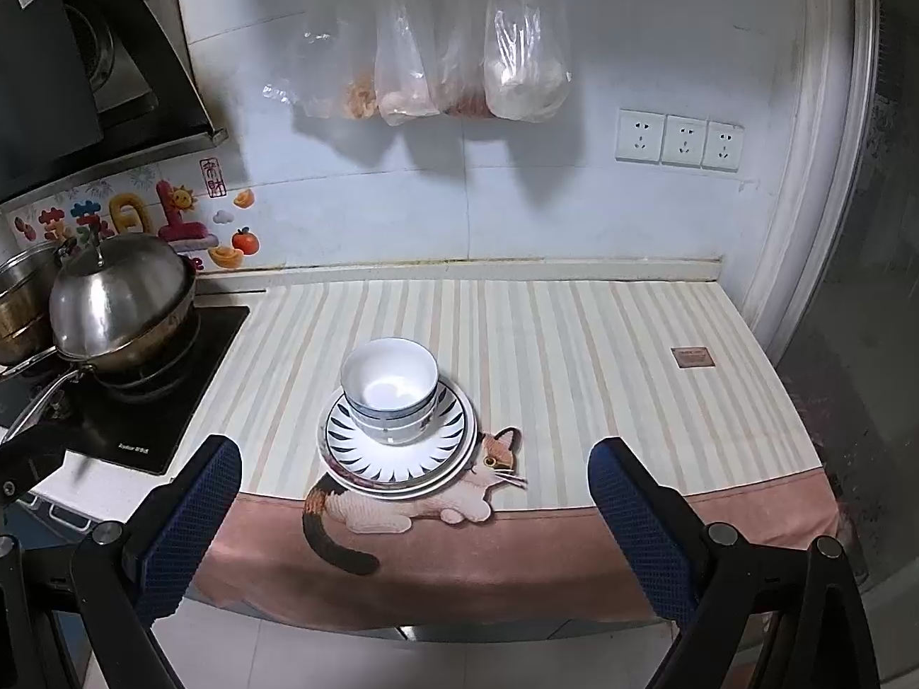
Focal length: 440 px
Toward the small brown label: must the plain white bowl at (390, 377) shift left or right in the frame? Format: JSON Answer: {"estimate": "right"}
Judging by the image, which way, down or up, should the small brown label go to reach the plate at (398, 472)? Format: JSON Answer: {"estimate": "down"}
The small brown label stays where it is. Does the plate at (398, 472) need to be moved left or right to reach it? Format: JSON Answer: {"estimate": "right"}
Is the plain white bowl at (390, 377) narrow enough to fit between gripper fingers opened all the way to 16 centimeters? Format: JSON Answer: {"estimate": true}
